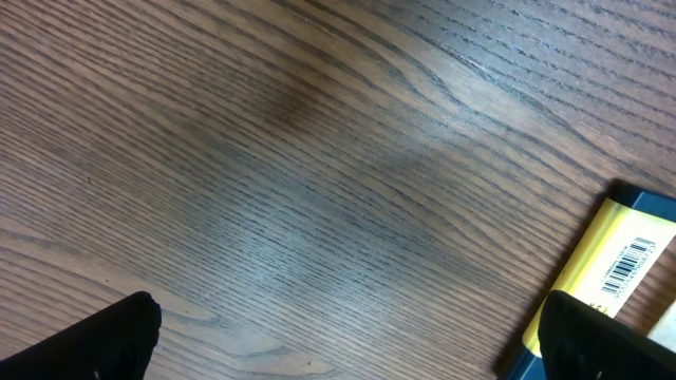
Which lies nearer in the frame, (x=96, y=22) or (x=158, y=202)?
(x=96, y=22)

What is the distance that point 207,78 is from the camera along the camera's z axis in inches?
5.59

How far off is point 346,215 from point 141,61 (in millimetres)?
109

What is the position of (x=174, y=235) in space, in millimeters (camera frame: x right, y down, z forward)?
(-81, 22, 168)

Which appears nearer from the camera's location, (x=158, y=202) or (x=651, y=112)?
(x=651, y=112)

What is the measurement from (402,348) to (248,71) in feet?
0.507

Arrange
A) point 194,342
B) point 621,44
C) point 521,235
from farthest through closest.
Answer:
point 194,342 > point 521,235 > point 621,44

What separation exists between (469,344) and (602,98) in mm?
127

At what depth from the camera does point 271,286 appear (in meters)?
0.173

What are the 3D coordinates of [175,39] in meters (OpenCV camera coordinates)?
(-0.066, -0.062, 0.138)

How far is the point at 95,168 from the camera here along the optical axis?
160 millimetres

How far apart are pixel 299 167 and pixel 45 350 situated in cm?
10.3

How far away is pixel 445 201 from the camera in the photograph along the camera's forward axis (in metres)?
0.150

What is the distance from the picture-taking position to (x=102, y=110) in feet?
0.493

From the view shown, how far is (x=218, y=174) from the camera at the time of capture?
0.156m

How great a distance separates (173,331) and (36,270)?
0.263ft

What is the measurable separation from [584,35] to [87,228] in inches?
9.26

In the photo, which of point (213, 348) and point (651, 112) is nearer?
point (651, 112)

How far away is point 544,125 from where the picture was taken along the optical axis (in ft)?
0.447

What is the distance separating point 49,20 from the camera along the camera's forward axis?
0.458 feet

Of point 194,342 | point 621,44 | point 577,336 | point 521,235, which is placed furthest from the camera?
point 194,342

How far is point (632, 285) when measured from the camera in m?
0.151

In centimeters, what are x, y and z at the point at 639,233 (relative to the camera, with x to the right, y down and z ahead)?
(12.6, 1.8, 14.2)
